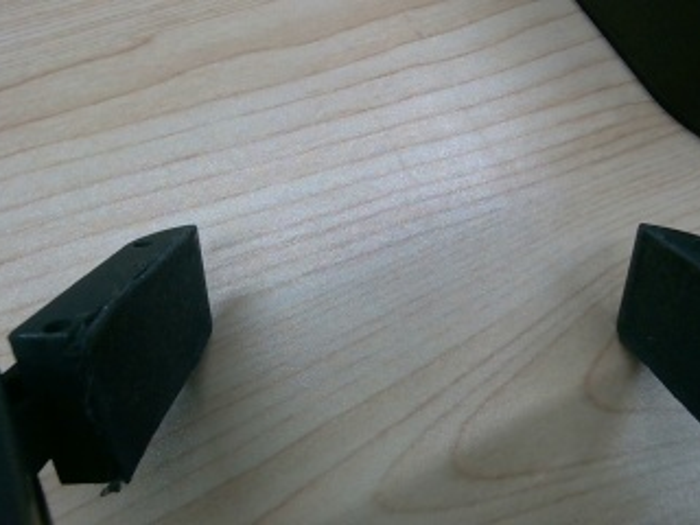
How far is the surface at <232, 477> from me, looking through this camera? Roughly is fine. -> about 9 cm
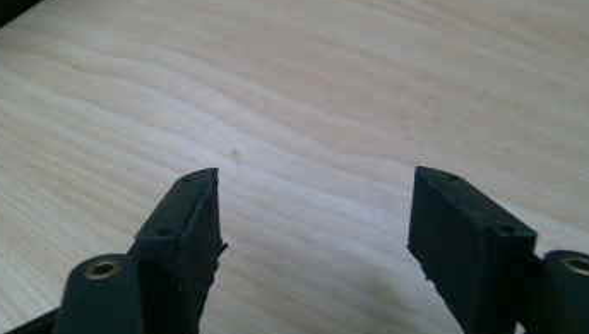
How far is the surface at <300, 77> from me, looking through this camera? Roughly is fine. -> about 17 cm
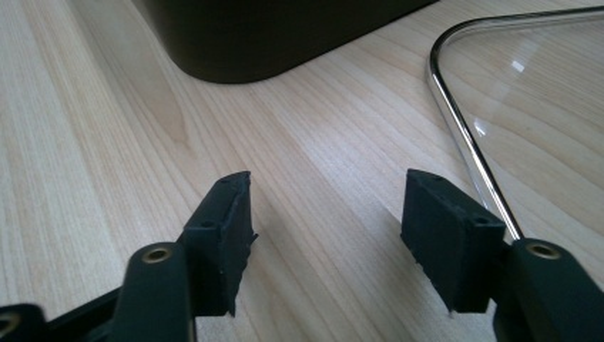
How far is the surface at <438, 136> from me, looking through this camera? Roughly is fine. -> about 13 cm
